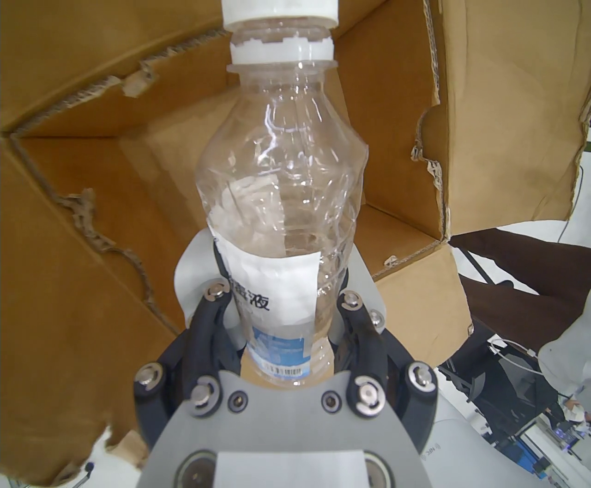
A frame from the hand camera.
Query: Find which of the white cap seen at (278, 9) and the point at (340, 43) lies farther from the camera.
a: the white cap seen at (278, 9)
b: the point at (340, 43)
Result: b: the point at (340, 43)
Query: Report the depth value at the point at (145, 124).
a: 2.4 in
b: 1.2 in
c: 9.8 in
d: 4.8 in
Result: c: 9.8 in
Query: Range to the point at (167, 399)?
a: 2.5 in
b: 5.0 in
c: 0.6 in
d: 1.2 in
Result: a: 2.5 in
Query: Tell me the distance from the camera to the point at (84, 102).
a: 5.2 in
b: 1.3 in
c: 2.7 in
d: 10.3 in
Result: a: 5.2 in
